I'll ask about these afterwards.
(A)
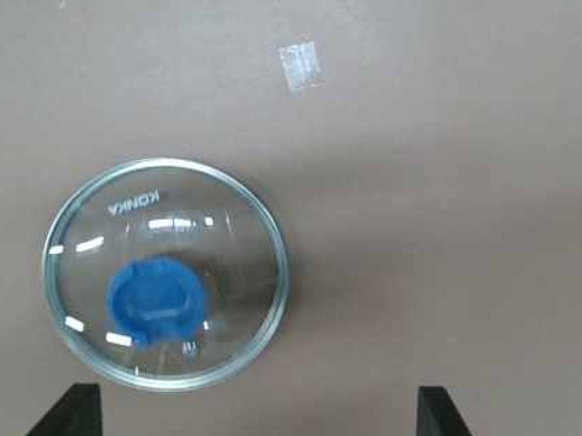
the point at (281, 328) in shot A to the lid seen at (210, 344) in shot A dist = 51 mm
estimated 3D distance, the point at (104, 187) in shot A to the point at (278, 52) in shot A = 146 mm
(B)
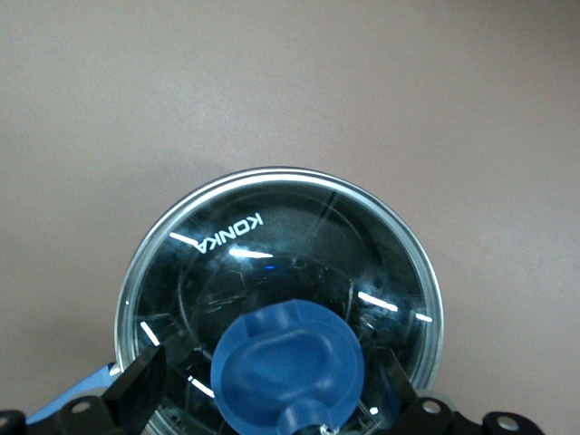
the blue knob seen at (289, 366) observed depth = 135 mm
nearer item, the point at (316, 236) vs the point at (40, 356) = the point at (316, 236)
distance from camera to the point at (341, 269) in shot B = 178 mm
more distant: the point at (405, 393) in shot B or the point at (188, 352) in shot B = the point at (188, 352) in shot B
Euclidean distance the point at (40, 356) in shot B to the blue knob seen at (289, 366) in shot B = 231 mm
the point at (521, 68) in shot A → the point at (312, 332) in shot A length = 235 mm
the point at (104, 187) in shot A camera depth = 357 mm
